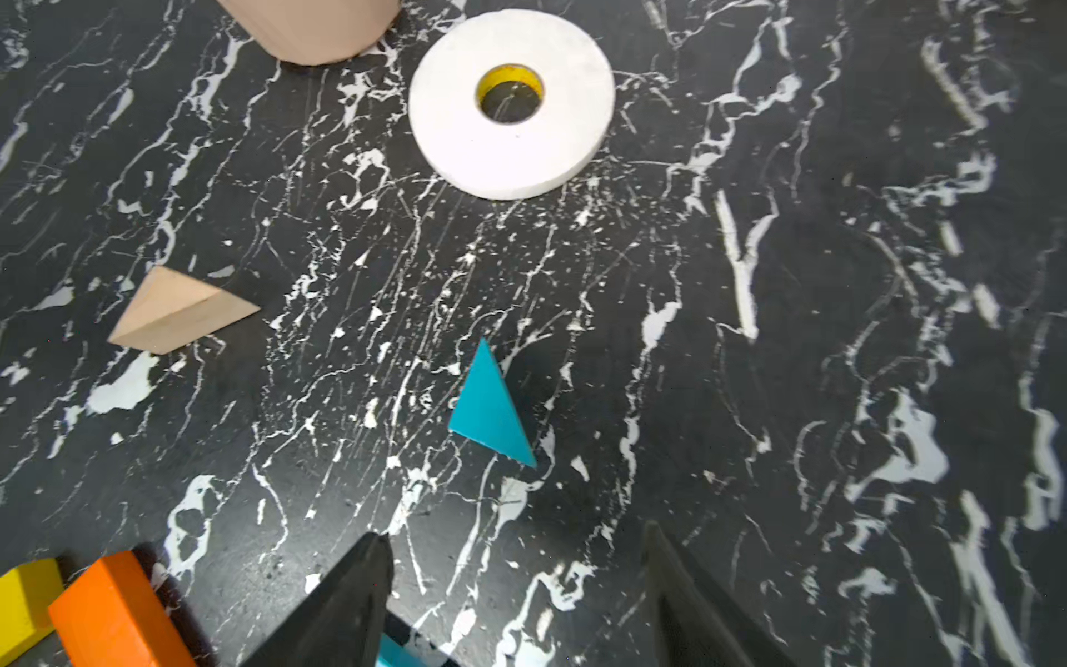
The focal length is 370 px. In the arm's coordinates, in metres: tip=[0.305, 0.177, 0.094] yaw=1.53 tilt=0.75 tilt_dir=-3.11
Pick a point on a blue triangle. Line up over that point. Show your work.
Blue triangle: pixel (483, 420)
Spot straight below the gripper: (531, 507)
Offset right in the picture: about -0.020 m
Offset up in the picture: about 0.035 m
Picture right, in the arm's axes = (cos(yaw), sin(yaw)) = (cos(1.53), sin(1.53)) = (0.041, 0.999)
Picture up, in the arm's axes = (-sin(yaw), cos(yaw)) = (-0.999, 0.041)
Move = offset right * picture right + offset up * picture up = -0.020 * (0.041, 0.999) + 0.035 * (-0.999, 0.041) = (-0.036, -0.019) m
New position = tip + move = (0.305, 0.177) + (-0.036, -0.019) = (0.269, 0.158) m
Distance to move = sqrt((-0.036)^2 + (-0.019)^2) = 0.041 m
Lined up before the move (within 0.02 m)? 0.041 >= 0.02, so no
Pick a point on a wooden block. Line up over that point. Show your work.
Wooden block: pixel (179, 309)
Spot straight below the gripper: (531, 507)
Offset right in the picture: about -0.172 m
Offset up in the picture: about 0.083 m
Picture right, in the arm's axes = (cos(yaw), sin(yaw)) = (cos(1.53), sin(1.53)) = (0.041, 0.999)
Picture up, in the arm's axes = (-sin(yaw), cos(yaw)) = (-0.999, 0.041)
Move = offset right * picture right + offset up * picture up = -0.172 * (0.041, 0.999) + 0.083 * (-0.999, 0.041) = (-0.090, -0.168) m
New position = tip + move = (0.305, 0.177) + (-0.090, -0.168) = (0.215, 0.009) m
Distance to move = sqrt((-0.090)^2 + (-0.168)^2) = 0.191 m
Lined up before the move (within 0.02 m)? 0.191 >= 0.02, so no
